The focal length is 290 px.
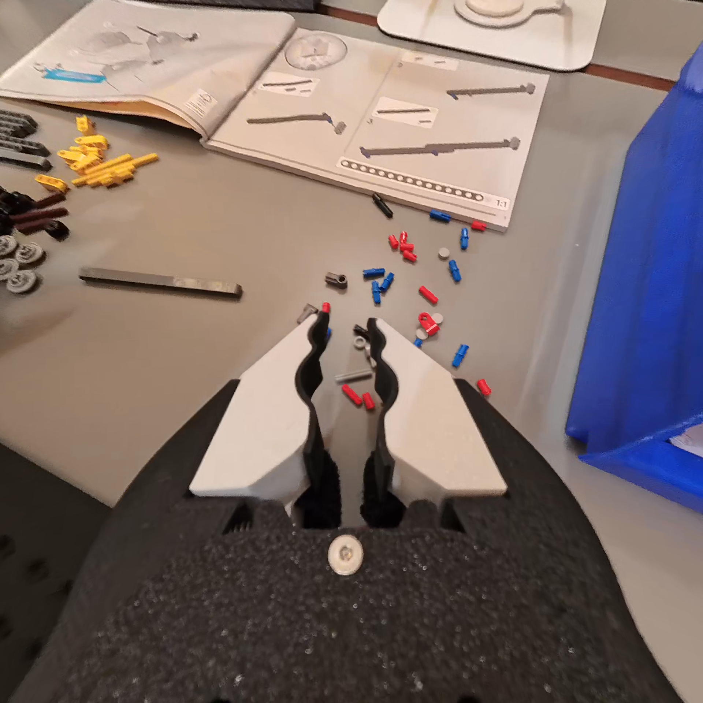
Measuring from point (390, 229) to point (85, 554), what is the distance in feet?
0.867

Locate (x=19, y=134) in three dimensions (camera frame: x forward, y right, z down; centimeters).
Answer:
(26.9, -30.2, -19.8)

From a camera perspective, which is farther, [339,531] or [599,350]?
[599,350]

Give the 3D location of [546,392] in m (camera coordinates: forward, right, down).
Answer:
(0.183, 0.121, 0.026)

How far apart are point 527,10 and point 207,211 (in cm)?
40.5

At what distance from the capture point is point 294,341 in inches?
4.45

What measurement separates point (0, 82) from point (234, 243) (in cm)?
33.5

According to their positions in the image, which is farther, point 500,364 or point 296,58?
point 296,58

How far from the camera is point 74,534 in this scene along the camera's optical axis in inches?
5.74

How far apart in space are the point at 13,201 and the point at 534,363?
41.1 cm

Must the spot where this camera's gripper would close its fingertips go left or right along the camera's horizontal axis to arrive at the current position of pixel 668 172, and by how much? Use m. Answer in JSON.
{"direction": "right", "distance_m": 0.186}

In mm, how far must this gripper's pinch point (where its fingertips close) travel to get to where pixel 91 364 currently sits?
178

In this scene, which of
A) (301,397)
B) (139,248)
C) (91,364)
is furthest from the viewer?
(139,248)

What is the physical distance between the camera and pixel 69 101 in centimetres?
26.9

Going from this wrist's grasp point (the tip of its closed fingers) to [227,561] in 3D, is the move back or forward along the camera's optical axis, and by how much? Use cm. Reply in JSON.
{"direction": "back", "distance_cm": 10.3}

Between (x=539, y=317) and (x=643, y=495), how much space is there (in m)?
0.115

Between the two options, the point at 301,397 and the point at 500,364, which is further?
the point at 500,364

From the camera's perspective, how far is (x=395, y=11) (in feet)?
1.086

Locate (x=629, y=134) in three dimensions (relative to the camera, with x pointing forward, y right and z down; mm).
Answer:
(261, 246, -192)

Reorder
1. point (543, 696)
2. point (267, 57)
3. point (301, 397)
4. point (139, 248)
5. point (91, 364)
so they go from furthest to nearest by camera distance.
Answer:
point (267, 57) > point (139, 248) > point (91, 364) > point (301, 397) > point (543, 696)

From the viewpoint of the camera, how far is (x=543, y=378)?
0.186 meters

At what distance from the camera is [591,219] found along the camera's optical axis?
229 mm

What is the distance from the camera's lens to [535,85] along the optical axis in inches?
11.03

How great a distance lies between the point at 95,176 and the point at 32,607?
0.975 feet

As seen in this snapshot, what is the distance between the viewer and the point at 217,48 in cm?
30.2

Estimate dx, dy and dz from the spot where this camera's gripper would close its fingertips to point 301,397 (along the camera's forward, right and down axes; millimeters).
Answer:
(-65, -14, 29)

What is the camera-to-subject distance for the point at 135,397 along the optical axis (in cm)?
18.7
